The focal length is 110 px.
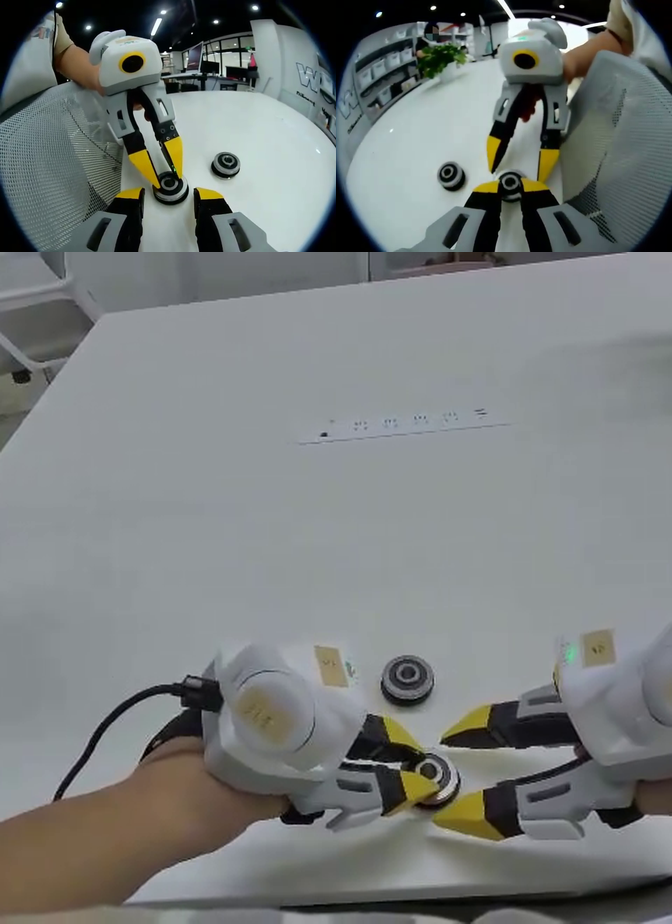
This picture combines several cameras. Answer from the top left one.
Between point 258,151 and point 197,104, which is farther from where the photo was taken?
point 197,104

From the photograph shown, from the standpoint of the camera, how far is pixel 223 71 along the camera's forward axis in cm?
311.6

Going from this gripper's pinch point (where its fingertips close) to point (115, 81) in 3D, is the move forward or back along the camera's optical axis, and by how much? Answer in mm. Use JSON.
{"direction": "back", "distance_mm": 21}

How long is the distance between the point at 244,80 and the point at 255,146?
2553 millimetres

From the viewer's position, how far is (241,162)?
0.514 feet

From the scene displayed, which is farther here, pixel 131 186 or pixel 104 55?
pixel 131 186

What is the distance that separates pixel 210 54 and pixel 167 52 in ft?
6.33

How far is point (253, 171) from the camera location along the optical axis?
0.13 meters

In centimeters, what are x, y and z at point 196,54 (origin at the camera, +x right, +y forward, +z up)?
(19.6, 65.7, 57.8)

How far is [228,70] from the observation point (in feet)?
8.30

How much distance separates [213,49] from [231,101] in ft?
13.67

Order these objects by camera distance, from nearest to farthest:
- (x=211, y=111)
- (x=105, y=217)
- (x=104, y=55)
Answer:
(x=105, y=217) < (x=104, y=55) < (x=211, y=111)

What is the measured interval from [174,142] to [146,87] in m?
0.08

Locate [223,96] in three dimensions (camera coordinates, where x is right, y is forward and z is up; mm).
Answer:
(303, 550, 206)

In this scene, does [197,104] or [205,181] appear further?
[197,104]

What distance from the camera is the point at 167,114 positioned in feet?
0.44

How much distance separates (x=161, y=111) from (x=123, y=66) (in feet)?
0.23

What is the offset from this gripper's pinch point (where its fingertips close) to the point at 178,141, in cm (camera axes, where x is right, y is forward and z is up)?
(0.6, 0.0, 5.1)

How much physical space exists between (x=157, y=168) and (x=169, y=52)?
537.4cm

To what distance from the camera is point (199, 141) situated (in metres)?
0.22

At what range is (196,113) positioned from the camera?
0.34 m

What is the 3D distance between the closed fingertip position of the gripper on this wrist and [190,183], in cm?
2.9

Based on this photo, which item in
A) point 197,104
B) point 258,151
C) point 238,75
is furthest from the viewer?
point 238,75

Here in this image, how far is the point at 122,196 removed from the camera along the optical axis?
81 millimetres

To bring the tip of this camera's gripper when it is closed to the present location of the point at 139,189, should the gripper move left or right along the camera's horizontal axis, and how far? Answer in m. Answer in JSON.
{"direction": "left", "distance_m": 0.034}

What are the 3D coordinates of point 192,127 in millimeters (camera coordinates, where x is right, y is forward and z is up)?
(56, 268, 14)

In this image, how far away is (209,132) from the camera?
0.799 feet
